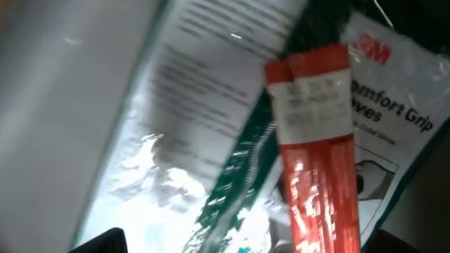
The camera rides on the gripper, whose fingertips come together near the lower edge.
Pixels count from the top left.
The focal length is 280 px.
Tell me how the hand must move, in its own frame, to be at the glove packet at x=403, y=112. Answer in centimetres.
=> 6.9 centimeters to the right, 3.4 centimeters up, 4.0 centimeters forward
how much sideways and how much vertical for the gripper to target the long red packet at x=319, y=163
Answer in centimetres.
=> 3.1 centimeters to the right, 1.8 centimeters up
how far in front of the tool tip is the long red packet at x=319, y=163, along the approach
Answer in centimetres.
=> 2.5 centimeters
